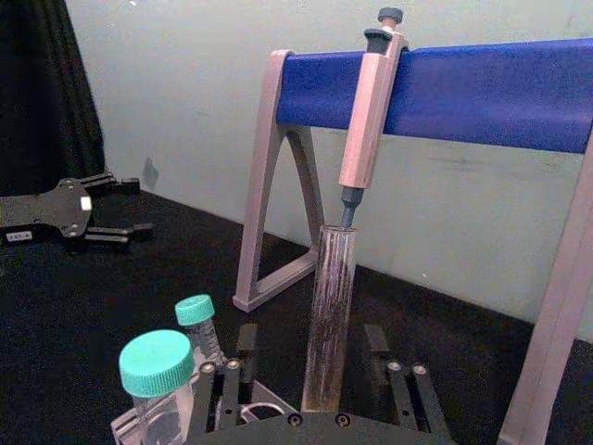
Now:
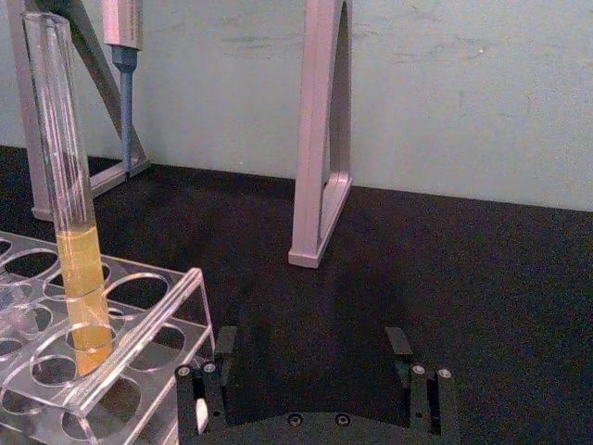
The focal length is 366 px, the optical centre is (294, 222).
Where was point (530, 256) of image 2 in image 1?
out of view
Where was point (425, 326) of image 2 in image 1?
out of view
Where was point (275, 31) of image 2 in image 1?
[494, 157]
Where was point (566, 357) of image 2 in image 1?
out of view
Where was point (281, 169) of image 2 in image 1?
[471, 292]
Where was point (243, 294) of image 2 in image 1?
out of view
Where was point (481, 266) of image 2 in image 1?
out of view
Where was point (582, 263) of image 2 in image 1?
out of view
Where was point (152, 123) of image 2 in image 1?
[340, 221]
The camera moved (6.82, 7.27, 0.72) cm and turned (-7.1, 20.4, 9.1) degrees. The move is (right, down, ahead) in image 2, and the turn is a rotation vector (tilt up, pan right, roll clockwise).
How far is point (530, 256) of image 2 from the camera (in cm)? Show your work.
Match in image 1: out of view, so can't triangulate
Depth by eye ~ 31.2 cm
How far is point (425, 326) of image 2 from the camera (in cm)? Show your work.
Match in image 1: out of view, so can't triangulate
Depth by eye ~ 24.3 cm
